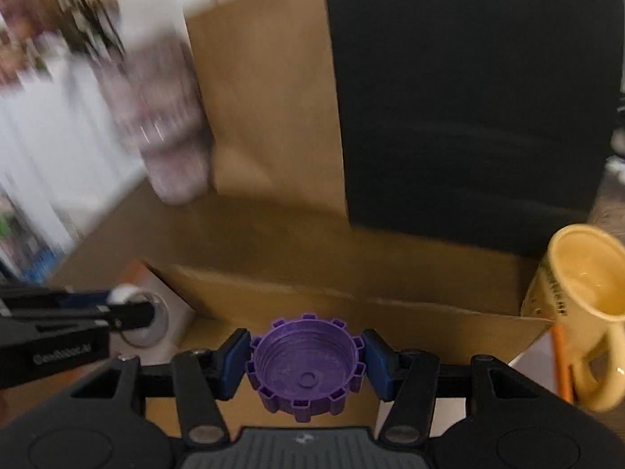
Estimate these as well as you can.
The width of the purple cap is 44 mm.
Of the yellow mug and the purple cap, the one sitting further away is the yellow mug.
